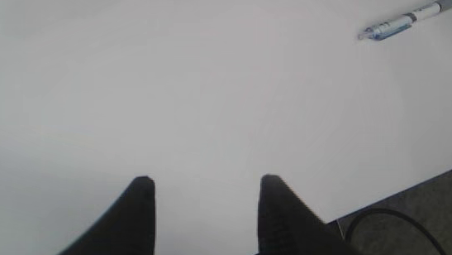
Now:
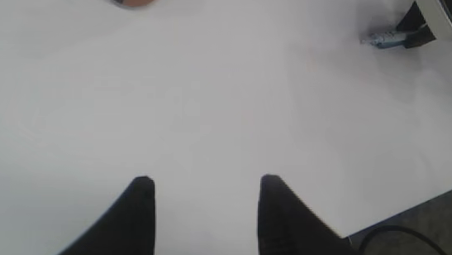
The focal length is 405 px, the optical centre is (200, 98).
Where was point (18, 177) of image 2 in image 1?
[7, 158]
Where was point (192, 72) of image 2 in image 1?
[185, 54]
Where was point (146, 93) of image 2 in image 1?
[138, 74]
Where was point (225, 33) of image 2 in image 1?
[218, 15]
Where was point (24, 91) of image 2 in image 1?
[12, 71]
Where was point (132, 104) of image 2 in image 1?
[123, 86]
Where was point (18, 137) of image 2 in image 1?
[6, 117]
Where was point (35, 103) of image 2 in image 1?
[24, 83]
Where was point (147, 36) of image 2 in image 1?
[139, 16]
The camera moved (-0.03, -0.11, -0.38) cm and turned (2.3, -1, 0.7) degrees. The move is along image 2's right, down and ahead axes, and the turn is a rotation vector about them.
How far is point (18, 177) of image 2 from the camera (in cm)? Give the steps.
Same point in image 1: (7, 158)
Lens distortion: small
Corrected for the turn = (7, 158) rotated by (-2.3, 1, -0.7) degrees = (15, 176)
Parallax in x = 15 - 18 = -3 px, too small to triangulate
Estimated depth ≈ 30.4 cm
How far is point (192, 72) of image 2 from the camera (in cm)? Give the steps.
Same point in image 1: (185, 54)
Lens distortion: small
Corrected for the turn = (185, 54) rotated by (-2.3, 1, -0.7) degrees = (192, 71)
Parallax in y = 71 - 72 = -1 px, too small to triangulate
Estimated depth ≈ 35.0 cm
